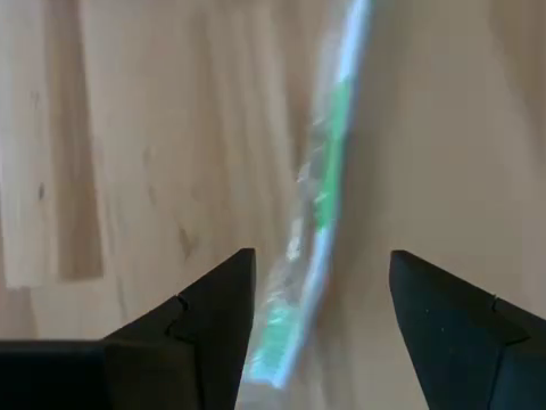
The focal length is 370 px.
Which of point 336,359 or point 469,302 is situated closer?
point 469,302

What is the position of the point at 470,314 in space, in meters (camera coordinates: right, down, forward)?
(0.036, 0.020, 0.066)

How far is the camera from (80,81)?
0.172m

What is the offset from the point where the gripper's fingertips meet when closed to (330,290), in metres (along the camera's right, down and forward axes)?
(0.010, 0.017, 0.048)

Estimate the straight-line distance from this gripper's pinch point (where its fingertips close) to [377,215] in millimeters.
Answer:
60

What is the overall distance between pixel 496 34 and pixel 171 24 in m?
0.148

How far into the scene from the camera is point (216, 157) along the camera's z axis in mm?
165

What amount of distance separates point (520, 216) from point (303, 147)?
0.099 m

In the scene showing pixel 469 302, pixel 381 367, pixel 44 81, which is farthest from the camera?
pixel 44 81

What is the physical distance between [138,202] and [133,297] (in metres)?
0.042

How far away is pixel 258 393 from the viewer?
0.509 feet

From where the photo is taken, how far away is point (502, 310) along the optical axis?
0.068 m

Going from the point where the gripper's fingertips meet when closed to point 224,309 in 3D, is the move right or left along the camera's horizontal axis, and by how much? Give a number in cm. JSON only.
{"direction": "left", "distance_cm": 2.4}

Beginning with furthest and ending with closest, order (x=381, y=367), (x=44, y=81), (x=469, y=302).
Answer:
(x=44, y=81)
(x=381, y=367)
(x=469, y=302)

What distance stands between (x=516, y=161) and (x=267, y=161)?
0.358 feet

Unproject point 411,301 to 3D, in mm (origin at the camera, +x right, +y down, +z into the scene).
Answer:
(34, 24, 89)

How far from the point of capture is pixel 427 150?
159 mm

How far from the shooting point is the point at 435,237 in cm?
15.5

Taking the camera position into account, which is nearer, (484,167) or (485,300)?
(485,300)

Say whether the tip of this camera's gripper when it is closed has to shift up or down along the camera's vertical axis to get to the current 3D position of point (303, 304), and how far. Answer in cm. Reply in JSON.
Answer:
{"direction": "down", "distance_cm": 2.2}

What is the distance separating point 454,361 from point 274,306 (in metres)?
0.094

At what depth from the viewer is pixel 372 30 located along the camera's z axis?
0.539ft

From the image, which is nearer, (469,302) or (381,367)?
(469,302)

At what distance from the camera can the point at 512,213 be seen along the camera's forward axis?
0.154 m

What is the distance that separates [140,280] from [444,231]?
133 millimetres

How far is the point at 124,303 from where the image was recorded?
0.162 meters

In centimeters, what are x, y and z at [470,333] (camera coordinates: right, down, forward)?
(3.6, 2.3, 6.5)
